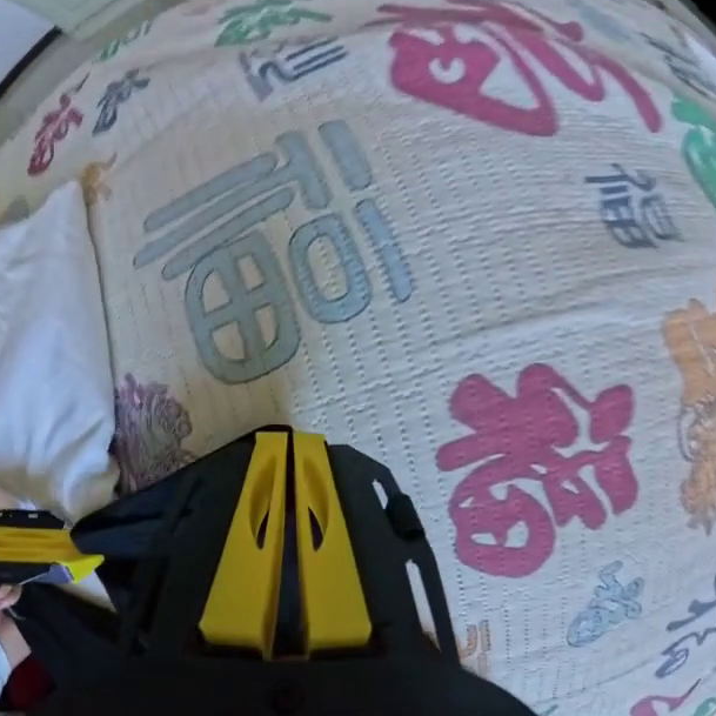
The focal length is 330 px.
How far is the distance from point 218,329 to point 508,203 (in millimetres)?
186

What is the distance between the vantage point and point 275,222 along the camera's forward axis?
0.625 feet

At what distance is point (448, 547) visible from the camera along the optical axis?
0.562 feet

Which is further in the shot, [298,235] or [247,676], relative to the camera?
[298,235]

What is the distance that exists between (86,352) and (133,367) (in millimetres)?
36

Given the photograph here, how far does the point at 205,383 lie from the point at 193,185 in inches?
5.41

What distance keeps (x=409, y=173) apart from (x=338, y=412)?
14.4cm

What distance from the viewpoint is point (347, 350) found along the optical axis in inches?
7.24

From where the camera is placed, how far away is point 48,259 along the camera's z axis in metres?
0.171

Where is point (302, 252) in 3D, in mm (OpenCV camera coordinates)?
(-30, -62, 188)

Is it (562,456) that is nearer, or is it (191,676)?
(191,676)

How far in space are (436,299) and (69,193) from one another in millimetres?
274

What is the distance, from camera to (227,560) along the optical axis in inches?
2.32

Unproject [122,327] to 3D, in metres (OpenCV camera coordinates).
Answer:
(-0.163, -0.030, 0.197)

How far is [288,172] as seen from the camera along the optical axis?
0.621 ft

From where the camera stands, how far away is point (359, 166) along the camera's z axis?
18.5 cm

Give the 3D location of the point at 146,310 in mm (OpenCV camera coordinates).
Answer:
(-140, -39, 197)

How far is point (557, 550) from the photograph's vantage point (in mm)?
165

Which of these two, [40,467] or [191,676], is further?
[40,467]

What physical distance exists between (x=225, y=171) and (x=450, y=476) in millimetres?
232

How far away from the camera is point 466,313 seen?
17.8 centimetres
